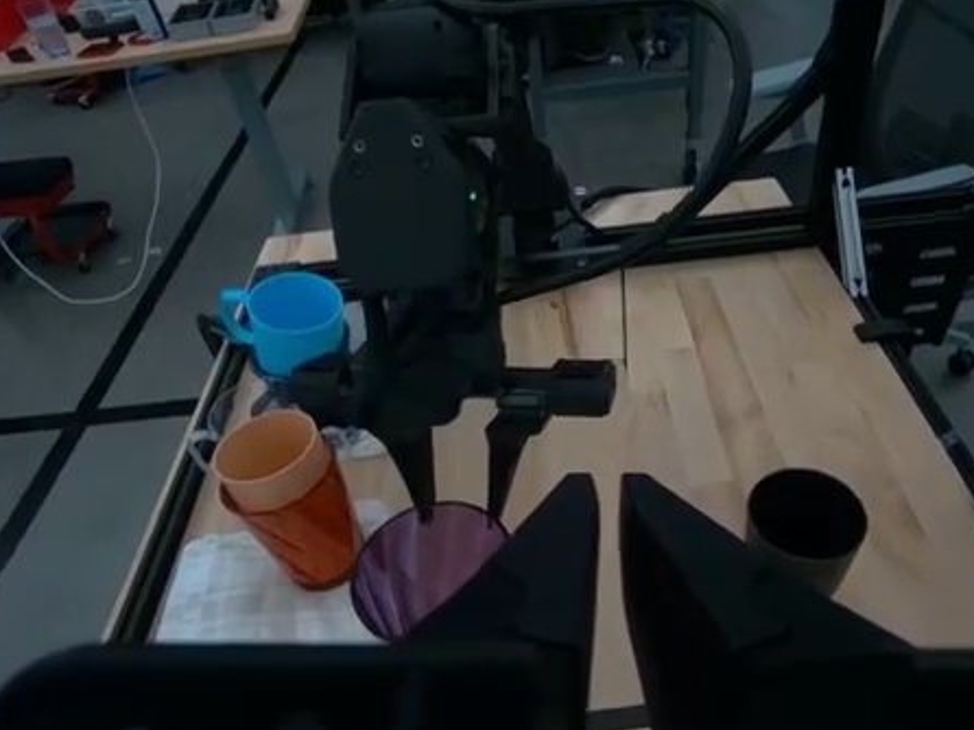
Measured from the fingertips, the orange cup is 0.45 meters away.
